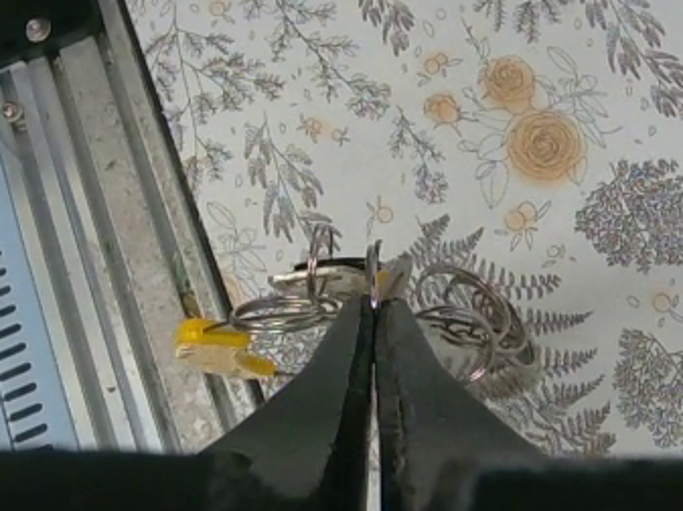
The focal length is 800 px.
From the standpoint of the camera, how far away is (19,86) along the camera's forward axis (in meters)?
0.461

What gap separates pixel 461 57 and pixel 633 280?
14.9 cm

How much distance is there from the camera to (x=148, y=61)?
1.483 ft

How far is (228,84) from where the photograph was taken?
441 mm

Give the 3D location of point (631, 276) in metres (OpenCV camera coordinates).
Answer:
(0.143, 0.010, 0.384)

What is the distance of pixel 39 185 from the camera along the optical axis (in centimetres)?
44.4

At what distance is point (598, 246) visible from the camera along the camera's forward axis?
0.390 meters

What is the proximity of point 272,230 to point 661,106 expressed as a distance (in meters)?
0.213

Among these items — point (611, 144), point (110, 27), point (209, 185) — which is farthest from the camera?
point (110, 27)

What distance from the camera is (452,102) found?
1.376 ft

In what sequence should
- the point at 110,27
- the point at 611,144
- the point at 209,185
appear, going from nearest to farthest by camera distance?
the point at 611,144 < the point at 209,185 < the point at 110,27

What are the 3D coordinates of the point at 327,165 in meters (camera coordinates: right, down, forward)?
(-0.007, -0.048, 0.422)

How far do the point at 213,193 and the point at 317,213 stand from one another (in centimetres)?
5.8

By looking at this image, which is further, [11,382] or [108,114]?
[108,114]

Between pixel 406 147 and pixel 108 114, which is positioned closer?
pixel 406 147

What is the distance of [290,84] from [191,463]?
414 mm

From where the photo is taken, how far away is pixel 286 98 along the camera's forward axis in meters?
0.434

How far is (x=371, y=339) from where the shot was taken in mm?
120

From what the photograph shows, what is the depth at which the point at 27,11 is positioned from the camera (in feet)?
1.509

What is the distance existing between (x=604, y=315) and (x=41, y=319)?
28.8 cm

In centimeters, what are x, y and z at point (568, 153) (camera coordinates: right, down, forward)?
(11.7, -5.3, 40.3)

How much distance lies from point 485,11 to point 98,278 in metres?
0.254

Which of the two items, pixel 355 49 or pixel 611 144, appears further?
pixel 355 49
